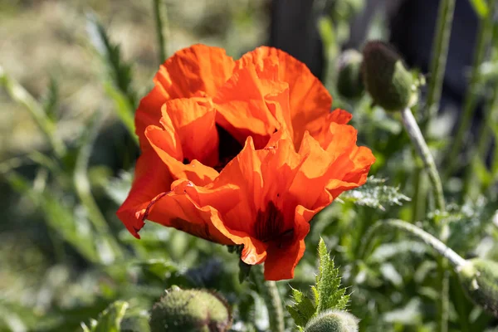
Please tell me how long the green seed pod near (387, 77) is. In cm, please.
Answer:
3.6 centimetres
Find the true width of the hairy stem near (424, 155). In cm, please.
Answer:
0.5 centimetres
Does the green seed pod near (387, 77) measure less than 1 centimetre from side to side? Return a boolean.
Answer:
false
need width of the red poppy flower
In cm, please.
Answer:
9.8 centimetres
